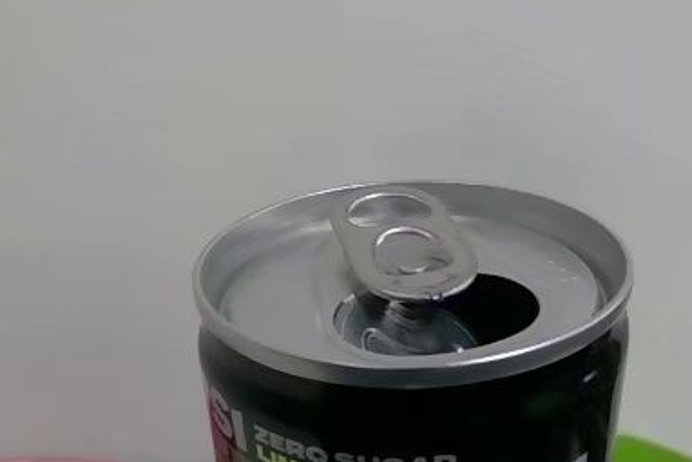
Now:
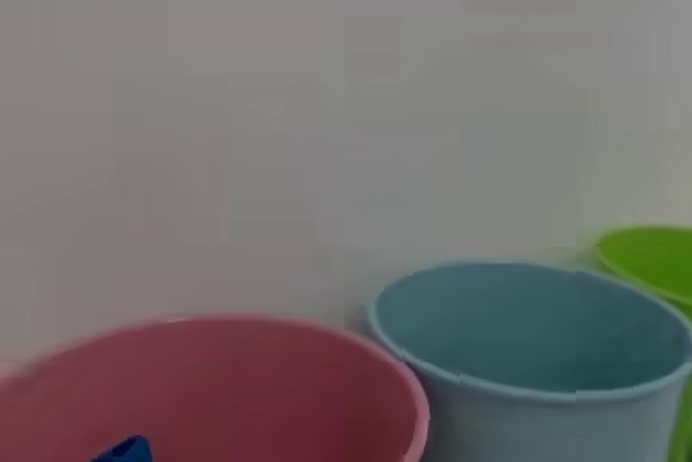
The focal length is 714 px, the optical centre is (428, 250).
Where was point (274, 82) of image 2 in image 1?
[206, 245]
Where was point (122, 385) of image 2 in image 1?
out of view
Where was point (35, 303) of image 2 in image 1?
out of view
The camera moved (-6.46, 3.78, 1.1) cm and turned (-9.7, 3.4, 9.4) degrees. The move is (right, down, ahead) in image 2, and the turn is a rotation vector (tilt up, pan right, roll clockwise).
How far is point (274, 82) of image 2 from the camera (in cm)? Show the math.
Match in image 1: (206, 245)
Lens distortion: small
With the camera's turn undone = (206, 245) rotated by (9.7, -3.4, -9.4) degrees = (148, 163)
Disparity in x = 148 - 274 = -126 px
Pixels from centre = 148 - 428 = -280 px
Depth = (focal length · move right - pixels from centre · move ahead) / disparity = (714 · (-6.46) - (-280) · 1.1) / (-126) = (-4612.44 - (-308)) / (-126) = -4304.44 / (-126) = 34.2 cm
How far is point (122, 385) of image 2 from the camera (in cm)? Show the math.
Match in image 1: out of view, so can't triangulate
Depth ≈ 31.3 cm
